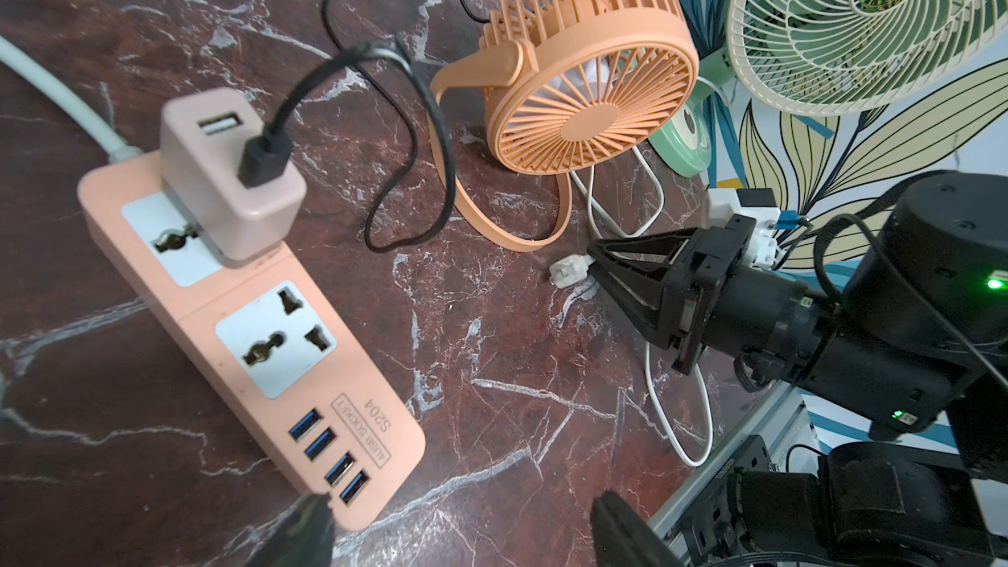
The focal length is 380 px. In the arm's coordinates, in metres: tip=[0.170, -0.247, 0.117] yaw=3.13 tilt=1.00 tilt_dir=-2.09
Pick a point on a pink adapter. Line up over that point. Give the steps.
Pink adapter: pixel (230, 169)
Where the gripper would land: (343, 485)
Offset right in the picture ≈ -0.061 m
Offset up in the picture ≈ 0.087 m
Picture right, in the arm's axes = (cos(yaw), sin(yaw)) = (cos(3.13), sin(3.13)) = (-1.000, 0.012)
Picture up, in the arm's axes = (-sin(yaw), cos(yaw)) = (-0.012, -1.000)
Move = offset right × picture right + offset up × picture up = -0.061 × (-1.000, 0.012) + 0.087 × (-0.012, -1.000) = (0.060, -0.088) m
New position = tip + move = (0.170, -0.247) + (0.060, -0.088) = (0.230, -0.335) m
Length of the move = √(0.060² + (-0.088)²) = 0.107 m
Lined up before the move (within 0.02 m)? 0.107 ≥ 0.02, so no
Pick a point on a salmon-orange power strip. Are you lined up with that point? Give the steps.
Salmon-orange power strip: pixel (247, 318)
Where the gripper would land: (343, 485)
Offset right in the picture ≈ -0.044 m
Offset up in the picture ≈ 0.057 m
Picture right, in the arm's axes = (cos(yaw), sin(yaw)) = (cos(3.13), sin(3.13)) = (-1.000, 0.012)
Picture up, in the arm's axes = (-sin(yaw), cos(yaw)) = (-0.012, -1.000)
Move = offset right × picture right + offset up × picture up = -0.044 × (-1.000, 0.012) + 0.057 × (-0.012, -1.000) = (0.043, -0.058) m
New position = tip + move = (0.170, -0.247) + (0.043, -0.058) = (0.213, -0.305) m
Length of the move = √(0.043² + (-0.058)²) = 0.072 m
Lined up (within 0.02 m)? 0.072 ≥ 0.02, so no
